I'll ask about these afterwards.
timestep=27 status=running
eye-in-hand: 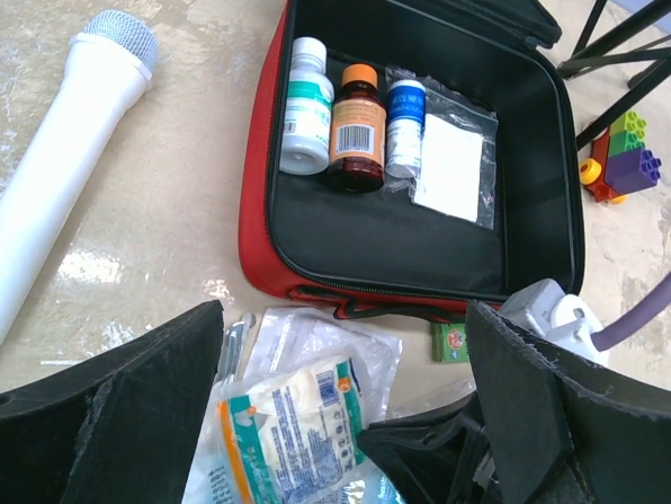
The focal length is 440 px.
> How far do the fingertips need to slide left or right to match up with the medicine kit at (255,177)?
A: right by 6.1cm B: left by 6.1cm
B: left by 6.1cm
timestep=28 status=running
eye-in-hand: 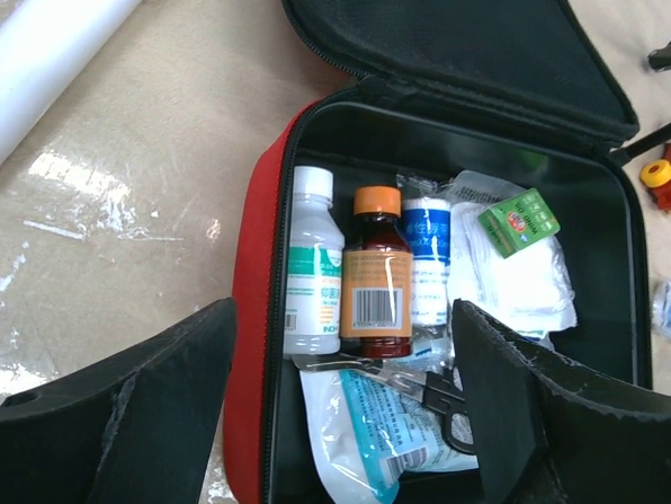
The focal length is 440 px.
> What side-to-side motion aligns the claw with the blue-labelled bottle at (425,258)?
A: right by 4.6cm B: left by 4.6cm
A: right by 4.6cm
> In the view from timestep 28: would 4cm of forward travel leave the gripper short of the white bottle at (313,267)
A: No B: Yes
B: Yes
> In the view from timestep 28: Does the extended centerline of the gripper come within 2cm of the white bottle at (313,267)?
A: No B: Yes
A: No
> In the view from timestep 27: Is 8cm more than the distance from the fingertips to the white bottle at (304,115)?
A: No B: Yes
A: No
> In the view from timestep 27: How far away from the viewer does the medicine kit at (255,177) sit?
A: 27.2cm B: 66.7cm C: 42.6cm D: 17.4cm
A: 27.2cm
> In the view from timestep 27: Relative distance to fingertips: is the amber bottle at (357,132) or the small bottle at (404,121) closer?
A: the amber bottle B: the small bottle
A: the amber bottle
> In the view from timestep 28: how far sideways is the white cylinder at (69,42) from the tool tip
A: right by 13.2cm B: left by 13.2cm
B: left by 13.2cm
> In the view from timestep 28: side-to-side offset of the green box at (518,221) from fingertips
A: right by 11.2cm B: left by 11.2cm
A: right by 11.2cm
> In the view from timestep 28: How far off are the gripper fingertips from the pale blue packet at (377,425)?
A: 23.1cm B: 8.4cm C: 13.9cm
C: 13.9cm
